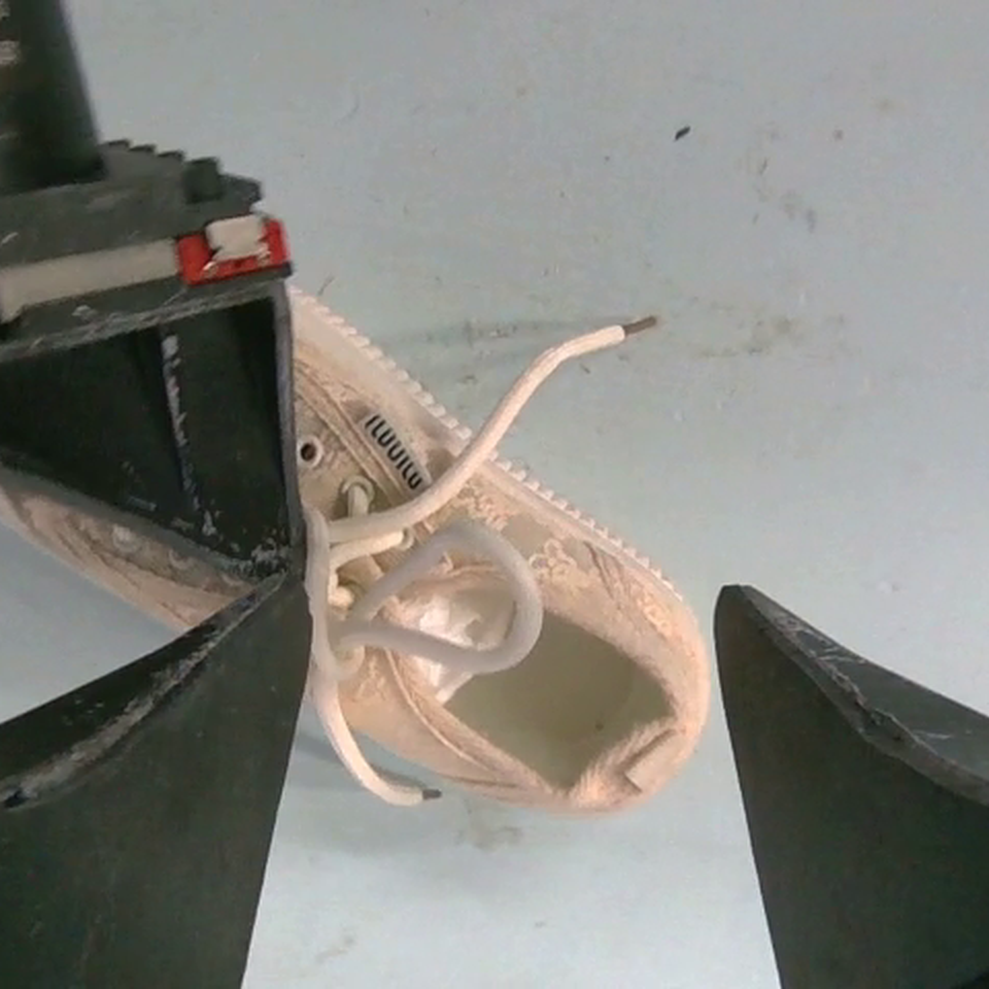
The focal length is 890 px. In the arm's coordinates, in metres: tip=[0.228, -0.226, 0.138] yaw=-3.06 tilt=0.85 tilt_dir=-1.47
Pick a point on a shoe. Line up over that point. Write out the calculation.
Shoe: pixel (509, 650)
Going straight down, the gripper lands at: (512, 562)
Gap right in the image ~ -0.001 m
Gap up in the image ~ -0.021 m
Image right, in the arm's axes = (cos(yaw), sin(yaw)) = (cos(-3.06), sin(-3.06)) = (-0.997, -0.082)
Image up, in the arm's axes = (-sin(yaw), cos(yaw)) = (0.082, -0.997)
Move = gap right * image right + gap up * image up = -0.001 * (-0.997, -0.082) + (-0.021) * (0.082, -0.997) = (-0.001, 0.021) m
Target = tip + move = (0.228, -0.226) + (-0.001, 0.021) = (0.227, -0.205) m
Distance to move = sqrt((-0.001)**2 + 0.021**2) = 0.021 m
Already lined up (within 0.02 m)? 0.021 >= 0.02, so no
